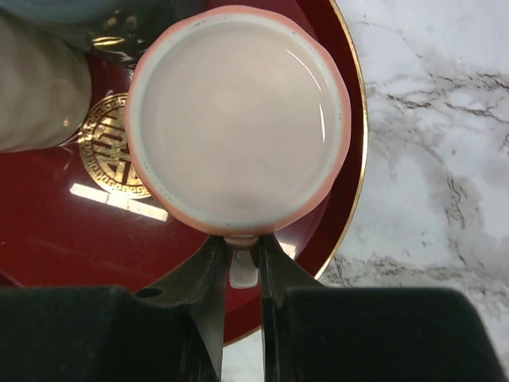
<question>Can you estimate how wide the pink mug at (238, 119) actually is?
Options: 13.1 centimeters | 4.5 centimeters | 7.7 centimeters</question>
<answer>7.7 centimeters</answer>
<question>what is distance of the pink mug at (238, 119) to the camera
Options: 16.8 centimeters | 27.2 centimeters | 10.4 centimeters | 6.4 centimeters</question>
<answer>10.4 centimeters</answer>
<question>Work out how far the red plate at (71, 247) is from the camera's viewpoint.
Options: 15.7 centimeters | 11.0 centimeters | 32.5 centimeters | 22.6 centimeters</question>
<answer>22.6 centimeters</answer>
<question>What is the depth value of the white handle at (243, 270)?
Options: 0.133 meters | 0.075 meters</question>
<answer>0.133 meters</answer>
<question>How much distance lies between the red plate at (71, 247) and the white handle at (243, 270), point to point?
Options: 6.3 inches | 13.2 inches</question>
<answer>6.3 inches</answer>
